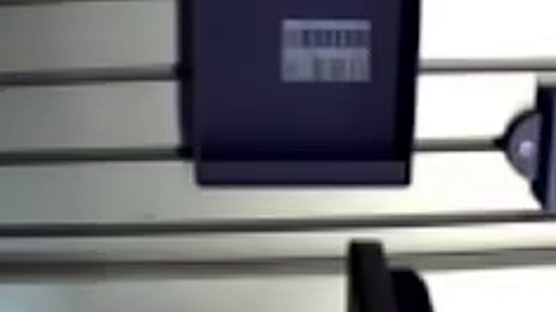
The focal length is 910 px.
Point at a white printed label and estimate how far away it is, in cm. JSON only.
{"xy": [325, 46], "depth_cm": 51.8}
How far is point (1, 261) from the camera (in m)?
0.57
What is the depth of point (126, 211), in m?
0.56
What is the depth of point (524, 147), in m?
0.54
